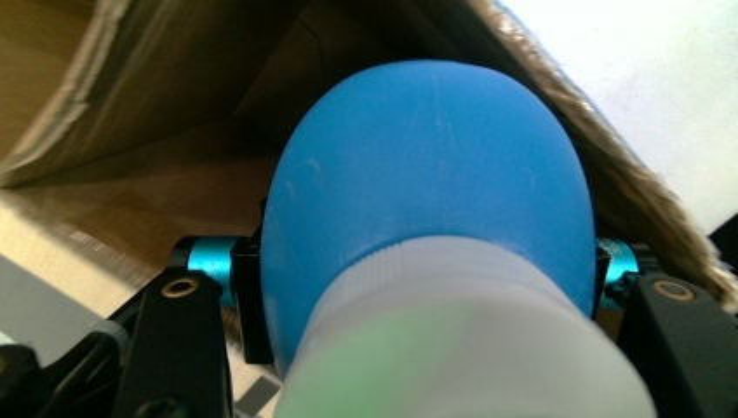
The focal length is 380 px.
Prompt: Can you see a white cap?
Response: Yes.

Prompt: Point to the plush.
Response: I can't find the plush in this picture.

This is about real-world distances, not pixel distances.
Prompt: Tell me the distance between the point at (319, 87) and the point at (129, 138). No need to be exact.
Response: Estimated: 0.13 m.

Prompt: Tell me how far into the scene the point at (129, 67) sits, measured from the camera. No need to be exact.
Response: The camera is 0.09 m from the point at (129, 67).

